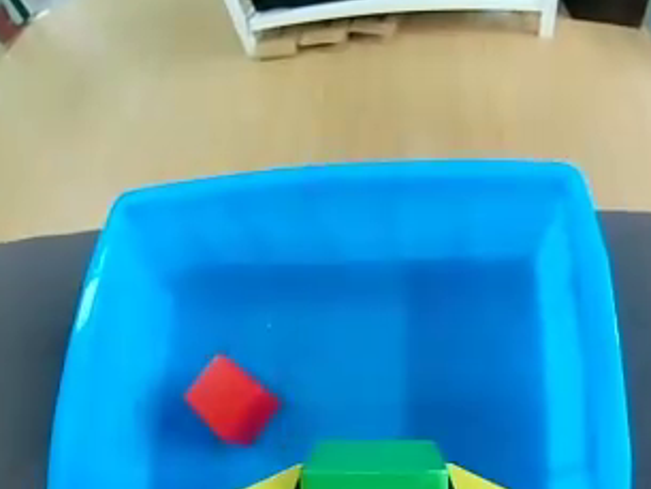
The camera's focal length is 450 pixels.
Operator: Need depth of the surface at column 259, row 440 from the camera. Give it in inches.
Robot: 8.2 in
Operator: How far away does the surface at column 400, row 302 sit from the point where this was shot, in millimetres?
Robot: 228 mm
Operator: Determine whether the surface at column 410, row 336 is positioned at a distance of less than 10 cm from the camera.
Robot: no
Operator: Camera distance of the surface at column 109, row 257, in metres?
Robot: 0.209 m
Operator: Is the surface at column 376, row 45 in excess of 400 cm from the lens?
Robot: no
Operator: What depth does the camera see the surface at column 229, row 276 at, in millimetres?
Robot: 259 mm
